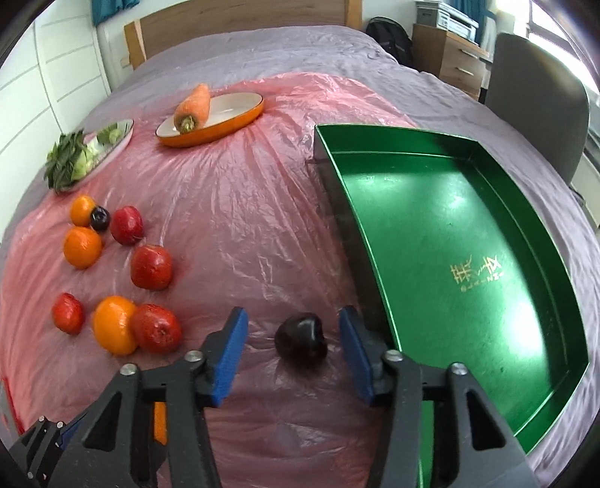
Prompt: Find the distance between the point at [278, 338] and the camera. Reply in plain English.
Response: The point at [278, 338] appears at a camera distance of 11.2 cm.

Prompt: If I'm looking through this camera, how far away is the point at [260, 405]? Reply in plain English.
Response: The camera sees the point at [260, 405] at a depth of 9.8 cm.

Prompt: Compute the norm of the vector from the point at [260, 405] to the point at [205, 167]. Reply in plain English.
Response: The vector from the point at [260, 405] to the point at [205, 167] has a length of 20.6 cm.

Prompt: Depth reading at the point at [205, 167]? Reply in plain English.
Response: From where the picture was taken, the point at [205, 167] is about 20.5 cm away.

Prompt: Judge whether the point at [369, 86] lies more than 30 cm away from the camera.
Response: Yes.

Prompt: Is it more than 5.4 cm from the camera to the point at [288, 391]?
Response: Yes.

